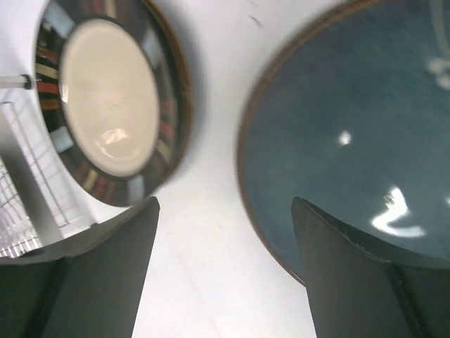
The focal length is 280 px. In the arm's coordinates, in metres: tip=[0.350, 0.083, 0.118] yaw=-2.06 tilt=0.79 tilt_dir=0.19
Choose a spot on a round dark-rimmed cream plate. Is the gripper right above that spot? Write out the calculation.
Round dark-rimmed cream plate: pixel (113, 84)
Going straight down, the gripper lands at: (279, 169)
Offset right in the picture ≈ -0.183 m
Offset up in the picture ≈ 0.065 m
Picture right, in the arm's axes = (cos(yaw), sin(yaw)) = (cos(-2.06), sin(-2.06)) = (-0.470, -0.883)
Picture up, in the arm's axes = (-sin(yaw), cos(yaw)) = (0.883, -0.470)
Move = offset right * picture right + offset up * picture up = -0.183 * (-0.470, -0.883) + 0.065 * (0.883, -0.470) = (0.143, 0.131) m
Target = tip + move = (0.350, 0.083) + (0.143, 0.131) = (0.493, 0.214) m
Distance to move = sqrt(0.143^2 + 0.131^2) = 0.194 m
Lined up (within 0.02 m)? 0.194 >= 0.02, so no
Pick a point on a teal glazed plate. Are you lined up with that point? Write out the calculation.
Teal glazed plate: pixel (346, 126)
Going straight down, the gripper lands at: (279, 169)
Offset right in the picture ≈ 0.044 m
Offset up in the picture ≈ 0.036 m
Picture right, in the arm's axes = (cos(yaw), sin(yaw)) = (cos(-2.06), sin(-2.06)) = (-0.470, -0.883)
Picture up, in the arm's axes = (-sin(yaw), cos(yaw)) = (0.883, -0.470)
Move = offset right * picture right + offset up * picture up = 0.044 * (-0.470, -0.883) + 0.036 * (0.883, -0.470) = (0.011, -0.056) m
Target = tip + move = (0.350, 0.083) + (0.011, -0.056) = (0.361, 0.027) m
Distance to move = sqrt(0.011^2 + (-0.056)^2) = 0.057 m
Lined up (within 0.02 m)? 0.057 >= 0.02, so no
